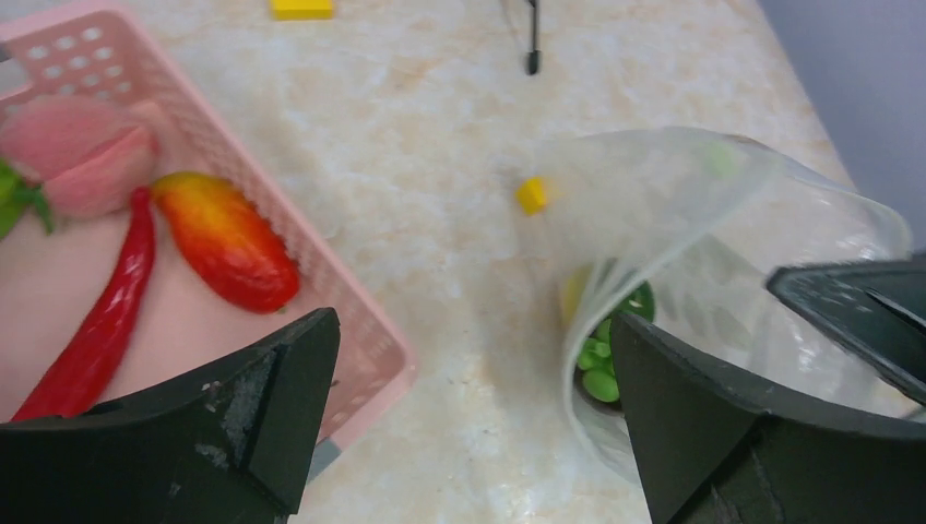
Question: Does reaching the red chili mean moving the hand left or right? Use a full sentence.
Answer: The lateral correction needed for the red chili is to the left.

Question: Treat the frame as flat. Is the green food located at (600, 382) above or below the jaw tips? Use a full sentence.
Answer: The green food located at (600, 382) appears below the jaw tips in the frame.

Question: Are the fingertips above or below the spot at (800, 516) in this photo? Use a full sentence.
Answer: In the photo, the fingertips are above the spot at (800, 516).

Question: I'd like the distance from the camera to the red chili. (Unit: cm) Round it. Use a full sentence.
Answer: The distance from the camera to the red chili is 26 centimetres.

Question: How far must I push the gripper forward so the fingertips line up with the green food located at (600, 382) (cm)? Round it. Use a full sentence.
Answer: Only counting the approach direction, the green food located at (600, 382) is forward of the fingertip plane by 5 centimetres.

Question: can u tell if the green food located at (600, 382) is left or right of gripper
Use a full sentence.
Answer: To line up with the green food located at (600, 382), the gripper must shift right.

